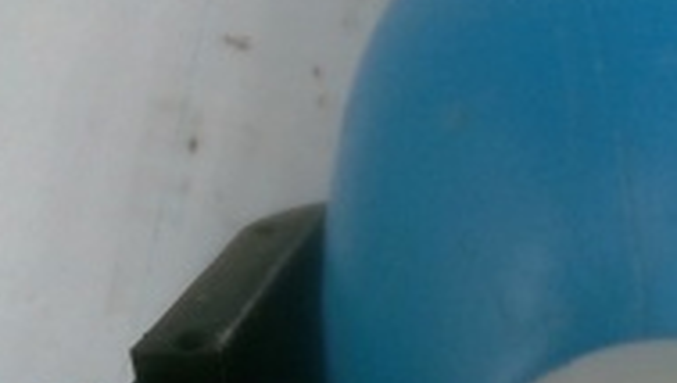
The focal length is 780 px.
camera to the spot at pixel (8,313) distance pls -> It's about 25.6 cm away.
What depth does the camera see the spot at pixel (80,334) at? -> The camera is 25.2 cm from the spot at pixel (80,334).
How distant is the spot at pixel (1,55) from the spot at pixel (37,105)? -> 1.6 cm
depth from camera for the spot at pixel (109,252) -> Close to 24.6 cm.
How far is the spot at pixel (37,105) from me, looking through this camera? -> Maybe 24.3 cm.
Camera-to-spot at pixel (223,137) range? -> Somewhere near 23.4 cm.
